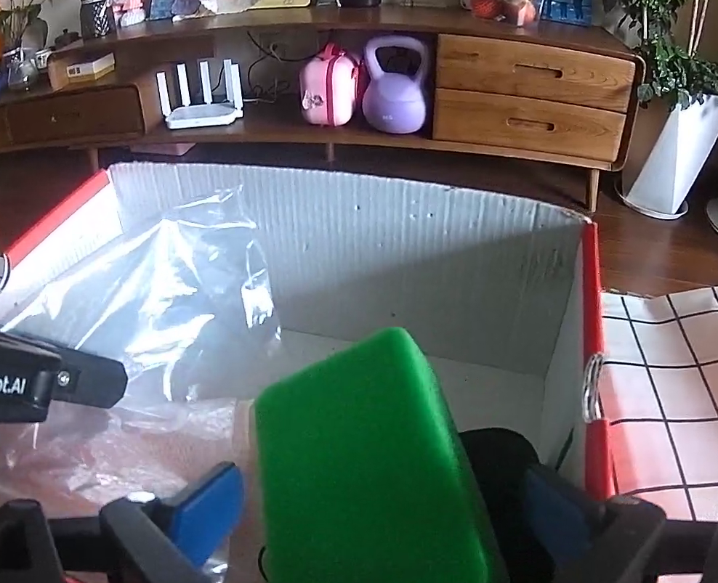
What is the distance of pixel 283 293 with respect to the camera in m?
0.314

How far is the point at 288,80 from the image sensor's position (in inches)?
64.53

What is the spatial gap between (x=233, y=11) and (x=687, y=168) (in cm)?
138.4

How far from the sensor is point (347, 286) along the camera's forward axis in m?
0.298

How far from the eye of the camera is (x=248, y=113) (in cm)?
157.9

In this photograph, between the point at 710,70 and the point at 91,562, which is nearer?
the point at 91,562

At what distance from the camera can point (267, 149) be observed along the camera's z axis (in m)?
1.690

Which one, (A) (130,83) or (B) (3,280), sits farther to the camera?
(A) (130,83)

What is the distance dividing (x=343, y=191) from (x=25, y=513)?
0.721 ft

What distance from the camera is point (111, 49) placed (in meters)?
1.458

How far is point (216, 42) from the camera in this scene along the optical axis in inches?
57.76

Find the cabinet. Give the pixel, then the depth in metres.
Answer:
(369, 91), 1.368 metres

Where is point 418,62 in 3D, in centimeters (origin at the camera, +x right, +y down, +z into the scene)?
(14.7, -60.0, 132.0)

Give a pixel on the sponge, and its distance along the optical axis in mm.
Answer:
[369,490], 127 mm

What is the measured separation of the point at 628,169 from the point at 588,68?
336 mm

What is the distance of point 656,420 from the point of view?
264 millimetres

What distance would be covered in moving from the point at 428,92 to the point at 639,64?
553mm

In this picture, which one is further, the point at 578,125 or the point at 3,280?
the point at 578,125

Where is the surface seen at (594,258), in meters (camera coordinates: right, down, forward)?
(0.098, -0.015, 0.213)
